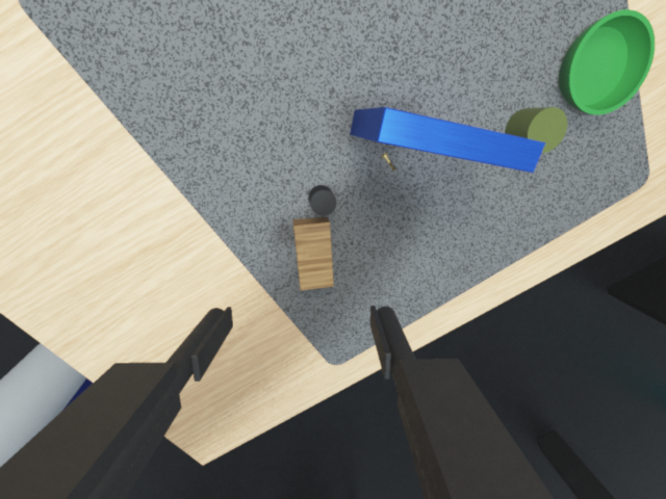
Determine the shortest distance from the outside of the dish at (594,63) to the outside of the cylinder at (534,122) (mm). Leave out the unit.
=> 18
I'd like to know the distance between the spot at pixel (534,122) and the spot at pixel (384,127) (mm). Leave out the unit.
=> 156
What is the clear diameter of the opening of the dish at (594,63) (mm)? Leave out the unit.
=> 68
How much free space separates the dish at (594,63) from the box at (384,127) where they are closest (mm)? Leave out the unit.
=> 79
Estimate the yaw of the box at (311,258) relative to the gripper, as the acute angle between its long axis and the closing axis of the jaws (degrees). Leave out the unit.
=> 87
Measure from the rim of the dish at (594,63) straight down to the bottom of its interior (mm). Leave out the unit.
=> 15
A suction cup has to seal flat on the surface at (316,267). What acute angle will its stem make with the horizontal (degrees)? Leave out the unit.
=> 90
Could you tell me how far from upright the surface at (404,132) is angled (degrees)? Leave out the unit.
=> 90
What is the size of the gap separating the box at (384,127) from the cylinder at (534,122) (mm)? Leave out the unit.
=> 30
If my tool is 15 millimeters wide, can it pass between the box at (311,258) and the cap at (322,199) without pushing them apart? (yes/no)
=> no
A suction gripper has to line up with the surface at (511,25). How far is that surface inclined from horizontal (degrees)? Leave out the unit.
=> 0
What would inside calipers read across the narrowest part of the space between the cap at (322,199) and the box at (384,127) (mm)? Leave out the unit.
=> 48
